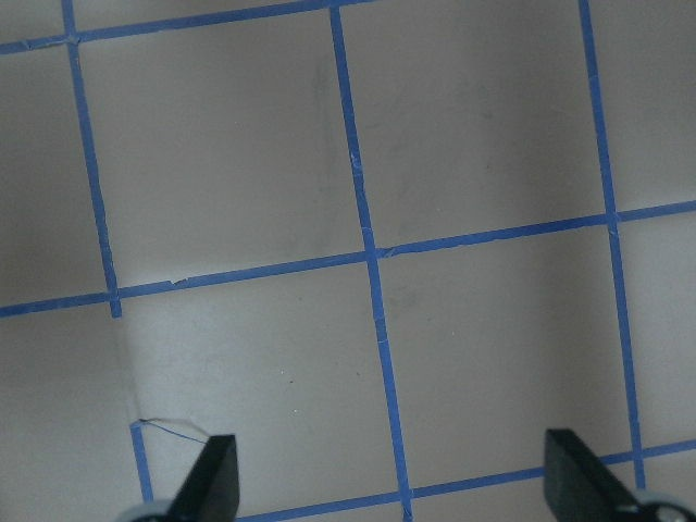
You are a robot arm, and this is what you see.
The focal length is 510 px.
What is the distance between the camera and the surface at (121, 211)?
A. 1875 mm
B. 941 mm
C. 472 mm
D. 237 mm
C
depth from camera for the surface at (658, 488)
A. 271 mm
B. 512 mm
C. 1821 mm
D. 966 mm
B
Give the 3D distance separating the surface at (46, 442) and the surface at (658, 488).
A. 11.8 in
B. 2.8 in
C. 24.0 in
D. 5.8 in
C
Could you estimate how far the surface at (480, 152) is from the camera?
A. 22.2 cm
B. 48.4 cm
B
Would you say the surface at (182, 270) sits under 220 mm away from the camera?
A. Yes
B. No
B
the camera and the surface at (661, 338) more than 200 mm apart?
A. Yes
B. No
A
